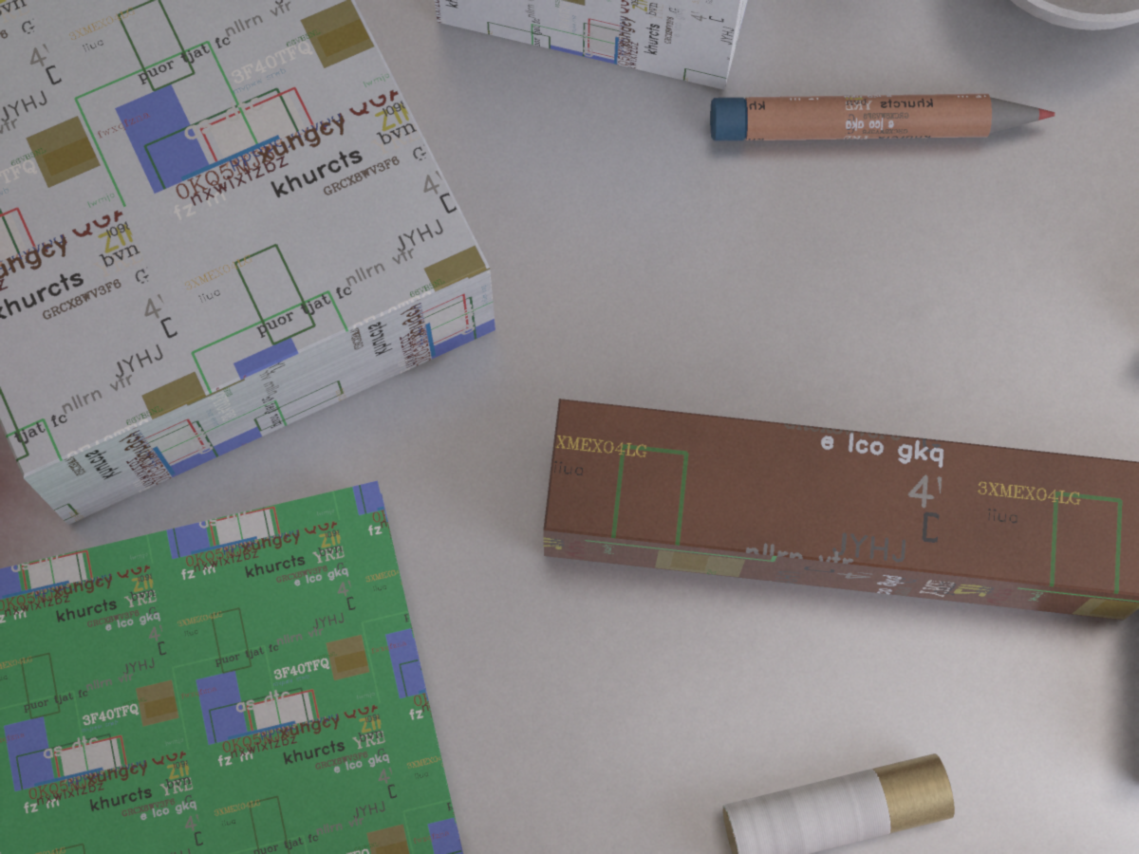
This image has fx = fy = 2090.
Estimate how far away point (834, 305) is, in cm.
71.8
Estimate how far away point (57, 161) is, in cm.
66.4
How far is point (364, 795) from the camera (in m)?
0.652
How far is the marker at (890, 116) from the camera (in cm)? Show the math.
Real size ≈ 12.1 cm
Opposite edges: (710, 119), (1054, 114)
Size in the image = √((1054 − 710)² + (119 − 114)²) = 344 px
Distance = focal length × real size / size in the image = 2090 × 12.1 / 344 = 73.5 cm
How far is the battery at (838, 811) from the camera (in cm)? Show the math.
Real size ≈ 7.2 cm
Opposite edges: (728, 838), (950, 784)
Size in the image = √((950 − 728)² + (838 − 784)²) = 228 px
Distance = focal length × real size / size in the image = 2090 × 7.2 / 228 = 66.0 cm
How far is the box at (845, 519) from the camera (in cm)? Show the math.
Real size ≈ 5.3 cm
Opposite edges: (838, 587), (856, 431)
Size in the image = √((856 − 838)² + (587 − 431)²) = 157 px
Distance = focal length × real size / size in the image = 2090 × 5.3 / 157 = 70.6 cm
